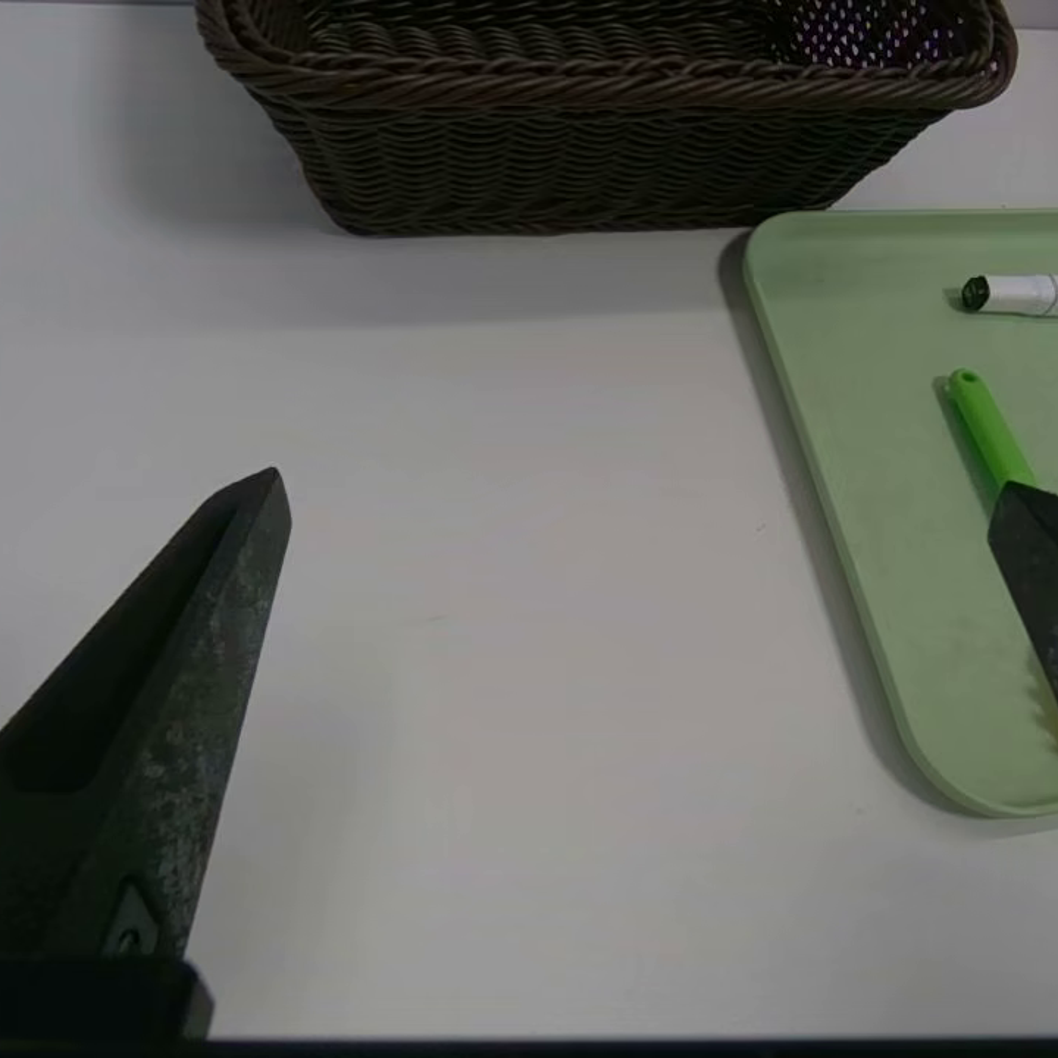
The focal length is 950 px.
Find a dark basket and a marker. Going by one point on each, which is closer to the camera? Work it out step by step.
Dark basket: at (478, 115), depth: about 31.4 cm
Marker: at (1019, 296), depth: about 40.8 cm
Depths: 31.4 < 40.8
Answer: dark basket
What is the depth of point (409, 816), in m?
0.282
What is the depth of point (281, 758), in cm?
28.6
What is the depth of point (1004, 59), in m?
0.347
